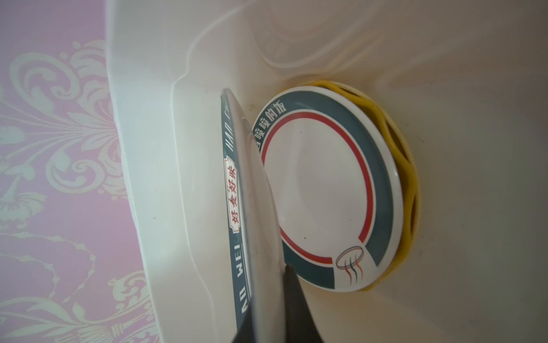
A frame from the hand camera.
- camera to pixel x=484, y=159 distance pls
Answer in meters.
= 0.125
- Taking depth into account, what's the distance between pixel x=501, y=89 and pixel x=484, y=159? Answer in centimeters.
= 4.0
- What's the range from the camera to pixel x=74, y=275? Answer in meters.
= 0.234
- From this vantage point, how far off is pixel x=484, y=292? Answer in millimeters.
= 133
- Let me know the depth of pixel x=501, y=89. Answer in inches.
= 4.5
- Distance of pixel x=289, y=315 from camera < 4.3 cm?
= no
